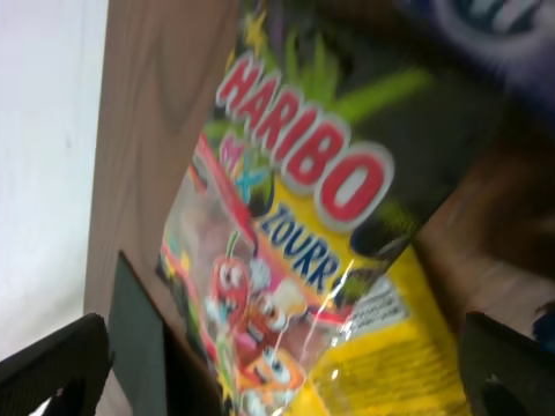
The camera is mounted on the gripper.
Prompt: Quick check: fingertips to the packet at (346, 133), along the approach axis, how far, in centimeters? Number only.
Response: 3.3

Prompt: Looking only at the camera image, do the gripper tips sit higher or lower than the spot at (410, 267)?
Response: lower

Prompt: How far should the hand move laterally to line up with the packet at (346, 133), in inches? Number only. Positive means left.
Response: -0.8

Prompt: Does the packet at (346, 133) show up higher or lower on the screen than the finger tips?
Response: higher

